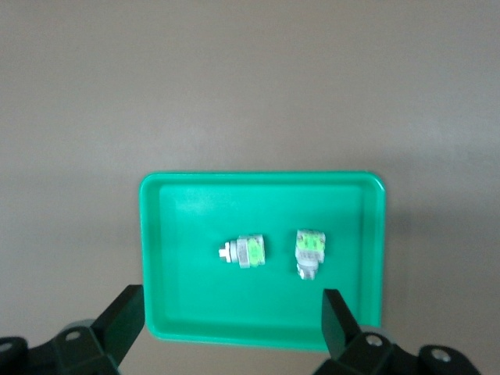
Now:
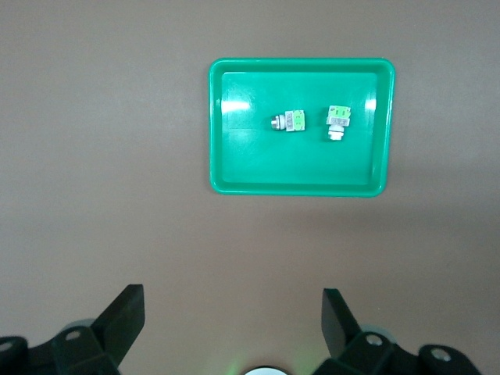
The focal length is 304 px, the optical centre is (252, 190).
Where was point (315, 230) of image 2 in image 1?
out of view
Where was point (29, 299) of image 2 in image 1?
out of view
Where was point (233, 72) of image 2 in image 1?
[174, 185]
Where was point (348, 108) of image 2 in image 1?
[321, 237]
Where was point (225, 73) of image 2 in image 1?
[163, 187]
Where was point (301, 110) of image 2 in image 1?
[260, 236]
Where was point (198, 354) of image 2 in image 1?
out of view
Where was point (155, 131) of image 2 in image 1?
[80, 255]
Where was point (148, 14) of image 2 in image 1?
[71, 116]
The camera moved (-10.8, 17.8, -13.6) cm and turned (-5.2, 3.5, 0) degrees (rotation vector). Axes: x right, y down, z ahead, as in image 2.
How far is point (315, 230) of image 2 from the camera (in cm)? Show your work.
Same point in image 1: out of view, so can't triangulate
Depth by eye ≈ 62.6 cm
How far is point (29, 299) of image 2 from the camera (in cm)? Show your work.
Same point in image 1: out of view, so can't triangulate
Depth by eye ≈ 68.5 cm
